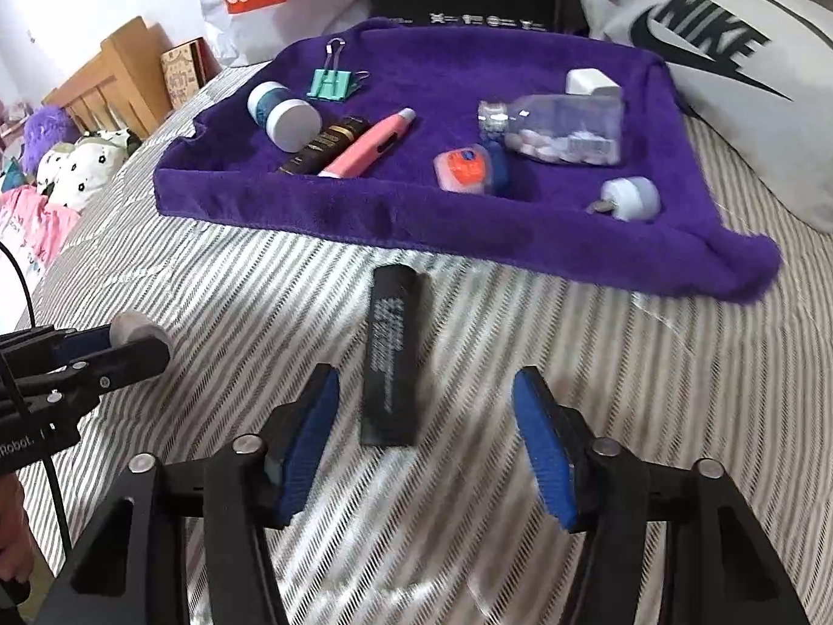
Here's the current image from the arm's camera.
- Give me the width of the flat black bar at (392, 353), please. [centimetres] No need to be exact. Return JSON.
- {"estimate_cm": 2}
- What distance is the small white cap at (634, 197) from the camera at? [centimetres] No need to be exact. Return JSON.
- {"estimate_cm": 15}
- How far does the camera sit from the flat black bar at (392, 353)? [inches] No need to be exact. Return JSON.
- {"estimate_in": 6}
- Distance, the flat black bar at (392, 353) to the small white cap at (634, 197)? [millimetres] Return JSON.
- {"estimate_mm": 128}
